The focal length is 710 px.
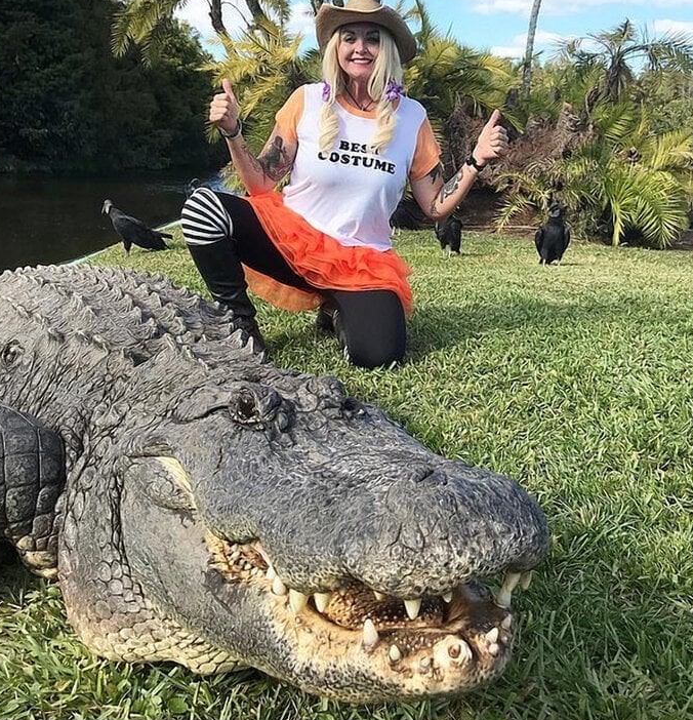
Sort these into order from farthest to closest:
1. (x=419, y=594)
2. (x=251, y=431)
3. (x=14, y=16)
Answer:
(x=14, y=16)
(x=251, y=431)
(x=419, y=594)

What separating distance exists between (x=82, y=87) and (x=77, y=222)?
1979 centimetres

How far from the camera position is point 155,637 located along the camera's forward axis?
1.57m

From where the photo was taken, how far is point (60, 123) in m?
30.8

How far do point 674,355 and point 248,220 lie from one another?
2487mm

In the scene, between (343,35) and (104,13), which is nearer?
(343,35)

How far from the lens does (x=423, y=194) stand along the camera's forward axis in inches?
161

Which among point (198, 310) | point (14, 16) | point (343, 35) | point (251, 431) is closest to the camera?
point (251, 431)

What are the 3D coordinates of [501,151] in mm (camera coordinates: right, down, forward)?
(741, -995, 3360)

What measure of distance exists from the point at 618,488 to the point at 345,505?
1534 millimetres

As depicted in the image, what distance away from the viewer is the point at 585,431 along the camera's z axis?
2.91 m

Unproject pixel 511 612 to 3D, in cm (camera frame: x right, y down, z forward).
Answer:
(28, 43, 120)

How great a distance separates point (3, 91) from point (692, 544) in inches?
1323

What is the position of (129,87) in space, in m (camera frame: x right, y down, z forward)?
(-11.33, -14.23, 37.05)

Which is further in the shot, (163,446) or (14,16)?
(14,16)

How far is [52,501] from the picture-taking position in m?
1.88

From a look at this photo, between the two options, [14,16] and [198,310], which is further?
[14,16]

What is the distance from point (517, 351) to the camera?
4.05 metres

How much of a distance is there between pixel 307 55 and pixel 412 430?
13.2 meters

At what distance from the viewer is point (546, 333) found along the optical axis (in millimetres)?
4514

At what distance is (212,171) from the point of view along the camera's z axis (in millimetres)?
41089

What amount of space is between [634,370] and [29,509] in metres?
2.98

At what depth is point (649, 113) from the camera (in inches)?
604
